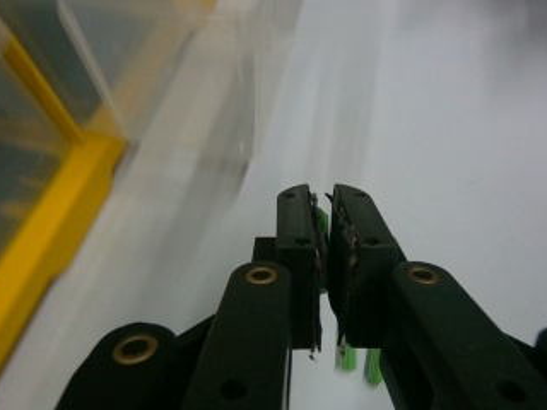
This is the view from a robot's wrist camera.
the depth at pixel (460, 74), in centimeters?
around 25.5 centimeters

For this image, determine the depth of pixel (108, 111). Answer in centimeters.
around 17.5 centimeters

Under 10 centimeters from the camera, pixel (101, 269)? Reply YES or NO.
NO

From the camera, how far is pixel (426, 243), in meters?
around 0.192 meters

